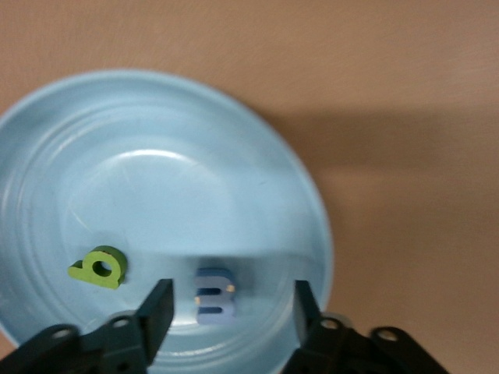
If the green letter seen at 98,266 slid straight away from the gripper, which way would it move across this image, left or right?
Options: left | right
left
Hit the green letter seen at 98,266 sideways toward the nearest side edge of the frame. Which way is that, left or right?
Options: left | right
left
